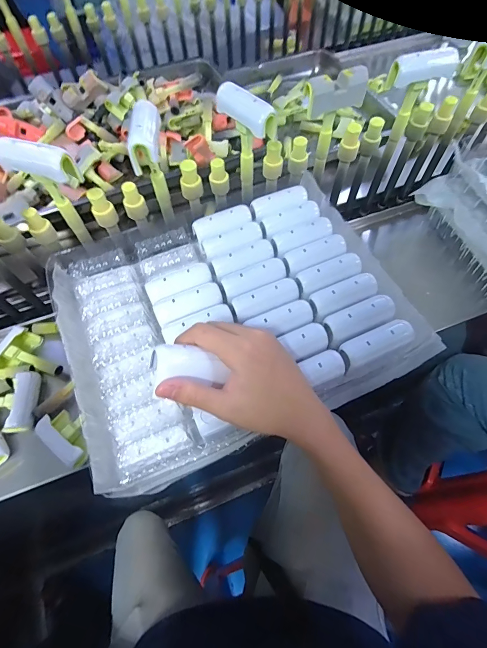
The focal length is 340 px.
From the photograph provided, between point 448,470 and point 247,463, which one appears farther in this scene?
point 247,463

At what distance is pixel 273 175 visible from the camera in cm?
46.3

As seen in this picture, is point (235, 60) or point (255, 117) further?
point (235, 60)

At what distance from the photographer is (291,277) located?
39.1 cm

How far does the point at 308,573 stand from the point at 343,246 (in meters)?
0.481

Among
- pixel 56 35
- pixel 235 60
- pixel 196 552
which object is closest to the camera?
pixel 56 35

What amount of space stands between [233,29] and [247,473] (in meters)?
1.298

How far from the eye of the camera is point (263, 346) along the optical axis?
0.273m

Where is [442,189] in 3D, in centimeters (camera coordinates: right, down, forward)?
(33.0, -22.3, 55.8)

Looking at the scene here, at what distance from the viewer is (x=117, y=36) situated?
74.9 centimetres

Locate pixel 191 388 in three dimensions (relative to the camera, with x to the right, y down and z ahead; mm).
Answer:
(-39, 49, 257)

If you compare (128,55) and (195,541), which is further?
(195,541)

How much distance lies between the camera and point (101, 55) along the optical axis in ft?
2.522

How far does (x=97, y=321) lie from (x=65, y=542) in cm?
96.9

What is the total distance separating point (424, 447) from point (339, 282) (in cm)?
64.9

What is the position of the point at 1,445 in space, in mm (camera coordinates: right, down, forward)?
(-302, 152, 420)

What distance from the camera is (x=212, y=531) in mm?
1107

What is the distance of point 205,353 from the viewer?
27.6 centimetres

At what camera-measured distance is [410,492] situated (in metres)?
0.967

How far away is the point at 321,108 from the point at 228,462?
109.9 cm

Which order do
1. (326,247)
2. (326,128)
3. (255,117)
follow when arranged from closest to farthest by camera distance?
(255,117), (326,247), (326,128)

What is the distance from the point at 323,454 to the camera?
28.4 cm

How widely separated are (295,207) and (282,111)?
49.6cm
